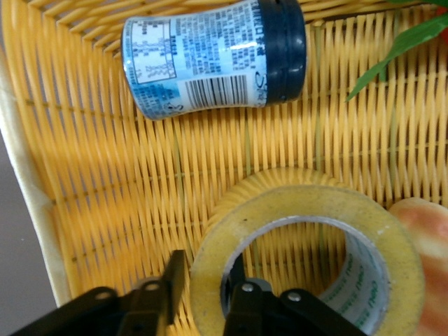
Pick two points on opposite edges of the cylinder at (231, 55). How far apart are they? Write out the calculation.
True size ≈ 7.8 cm
Opposite edges: (123, 69), (305, 46)
Apparent size = sqrt((305 - 123)^2 + (69 - 46)^2) = 183 px
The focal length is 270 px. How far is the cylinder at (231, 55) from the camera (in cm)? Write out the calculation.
Depth = focal length * true size / apparent size = 270 * 7.8 / 183 = 11.5 cm
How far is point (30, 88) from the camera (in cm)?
12.2
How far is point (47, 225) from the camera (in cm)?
12.8
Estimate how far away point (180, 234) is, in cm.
18.4
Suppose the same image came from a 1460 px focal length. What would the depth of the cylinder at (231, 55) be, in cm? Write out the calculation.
Depth = focal length * true size / apparent size = 1460 * 7.8 / 183 = 62.2 cm
